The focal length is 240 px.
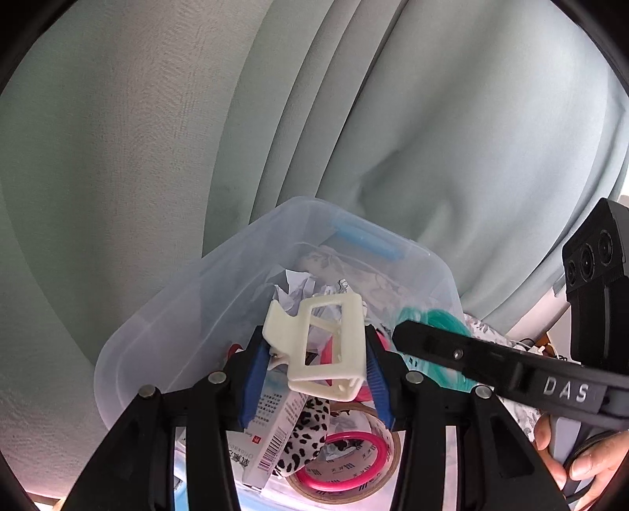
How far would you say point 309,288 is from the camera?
296mm

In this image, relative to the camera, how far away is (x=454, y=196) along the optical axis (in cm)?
34.3

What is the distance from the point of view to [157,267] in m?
0.177

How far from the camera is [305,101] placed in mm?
220

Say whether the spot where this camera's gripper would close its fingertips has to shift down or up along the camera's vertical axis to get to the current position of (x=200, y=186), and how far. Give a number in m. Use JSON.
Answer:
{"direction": "up", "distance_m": 0.101}

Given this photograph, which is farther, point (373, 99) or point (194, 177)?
point (373, 99)

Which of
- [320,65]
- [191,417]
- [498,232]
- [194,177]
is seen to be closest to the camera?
[191,417]

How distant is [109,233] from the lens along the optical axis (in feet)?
0.405

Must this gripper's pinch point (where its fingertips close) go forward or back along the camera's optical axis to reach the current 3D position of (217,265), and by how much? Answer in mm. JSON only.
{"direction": "forward", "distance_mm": 26}

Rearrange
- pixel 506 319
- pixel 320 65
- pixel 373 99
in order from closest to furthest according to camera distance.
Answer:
pixel 320 65
pixel 373 99
pixel 506 319

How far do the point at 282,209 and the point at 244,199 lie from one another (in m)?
0.048

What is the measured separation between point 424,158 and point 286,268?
278 mm

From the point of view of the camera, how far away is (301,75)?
0.186 m

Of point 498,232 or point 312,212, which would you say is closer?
point 312,212

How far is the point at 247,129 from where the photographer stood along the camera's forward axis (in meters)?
0.183

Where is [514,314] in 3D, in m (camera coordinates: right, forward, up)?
(0.491, 0.423, -0.109)

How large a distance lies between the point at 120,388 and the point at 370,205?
0.439 meters

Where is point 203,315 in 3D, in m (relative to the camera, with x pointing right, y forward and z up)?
(-0.076, 0.155, -0.033)

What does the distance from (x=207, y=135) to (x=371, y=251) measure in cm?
20.8

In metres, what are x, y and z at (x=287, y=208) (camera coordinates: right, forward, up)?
(-0.025, 0.244, 0.063)

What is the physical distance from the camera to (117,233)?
0.129m

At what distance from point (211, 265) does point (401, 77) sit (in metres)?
0.358

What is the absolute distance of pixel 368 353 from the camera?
0.326ft

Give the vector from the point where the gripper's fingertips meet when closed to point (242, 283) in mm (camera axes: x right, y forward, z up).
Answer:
(-59, 69, 23)

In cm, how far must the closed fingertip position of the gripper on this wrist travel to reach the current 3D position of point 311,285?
16.7

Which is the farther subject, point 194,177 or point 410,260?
point 410,260

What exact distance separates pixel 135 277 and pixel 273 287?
0.493ft
